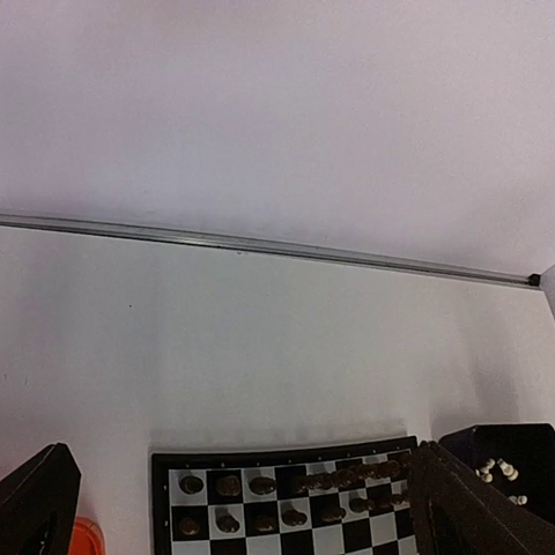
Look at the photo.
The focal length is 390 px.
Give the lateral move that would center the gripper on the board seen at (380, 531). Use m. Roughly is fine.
0.14 metres right

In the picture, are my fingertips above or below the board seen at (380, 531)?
above

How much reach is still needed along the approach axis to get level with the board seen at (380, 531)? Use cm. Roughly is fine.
11 centimetres

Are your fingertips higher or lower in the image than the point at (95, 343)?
lower

